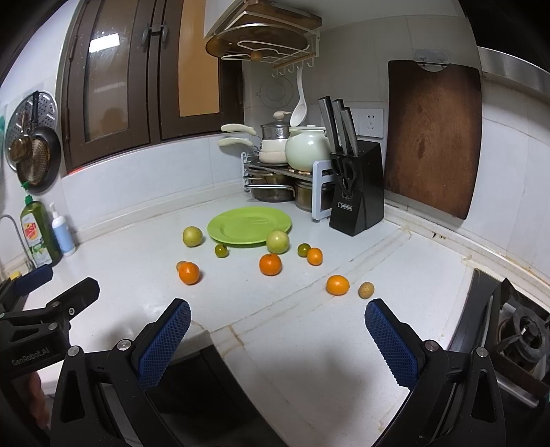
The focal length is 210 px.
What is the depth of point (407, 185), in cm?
48.0
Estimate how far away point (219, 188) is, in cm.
78.7
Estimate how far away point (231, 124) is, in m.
0.65
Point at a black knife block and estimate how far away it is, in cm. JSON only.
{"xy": [356, 213], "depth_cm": 47.8}
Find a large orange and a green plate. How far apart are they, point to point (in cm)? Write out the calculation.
Large orange: pixel (270, 263), depth ≈ 37.3 cm
Green plate: pixel (249, 224), depth ≈ 57.3 cm
Offset across the image ≈ 10.3 cm
Depth offset = 57.3 − 37.3 = 20.0 cm
Total distance = √(offset across the image² + depth offset²) = √(10.3² + 20.0²) = 22.5 cm
